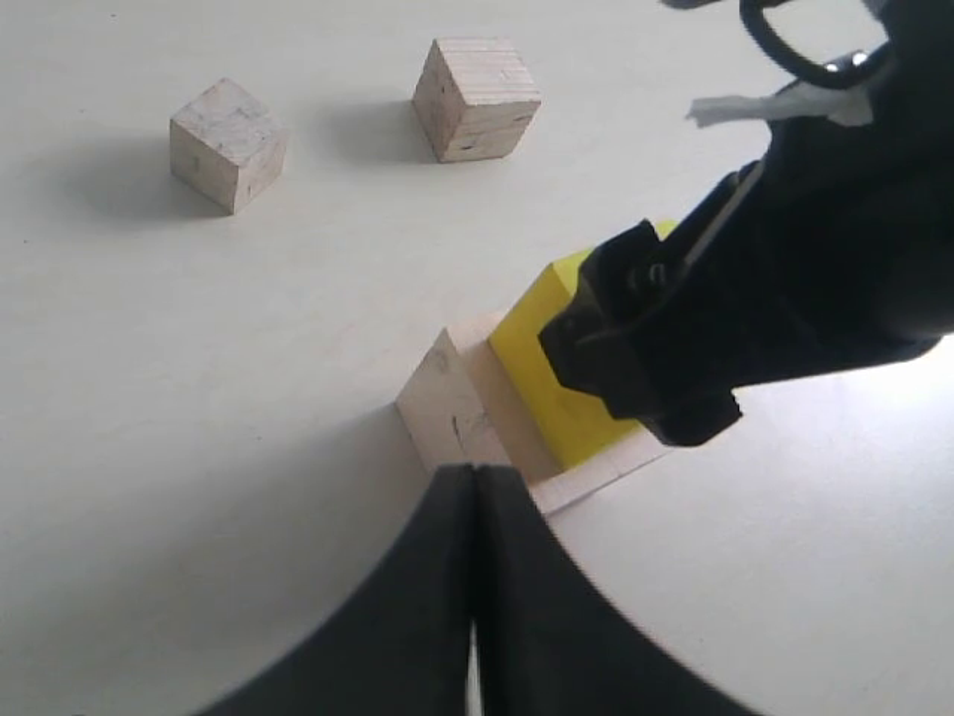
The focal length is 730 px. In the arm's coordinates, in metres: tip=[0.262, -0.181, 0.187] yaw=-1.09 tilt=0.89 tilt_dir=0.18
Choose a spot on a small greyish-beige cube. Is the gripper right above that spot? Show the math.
Small greyish-beige cube: at (227, 137)
Going straight down, the gripper lands at: (300, 632)
Gap right in the picture ≈ -0.061 m
Gap up in the picture ≈ 0.208 m
Picture right, in the arm's axes = (cos(yaw), sin(yaw)) = (cos(-1.09), sin(-1.09)) = (0.462, -0.887)
Picture up, in the arm's axes = (-sin(yaw), cos(yaw)) = (0.887, 0.462)
Move = gap right × picture right + gap up × picture up = -0.061 × (0.462, -0.887) + 0.208 × (0.887, 0.462) = (0.156, 0.150) m
New position = tip + move = (0.262, -0.181) + (0.156, 0.150) = (0.418, -0.031) m
Distance to move = √(0.156² + 0.150²) = 0.216 m
Lined up (within 0.02 m)? 0.216 ≥ 0.02, so no
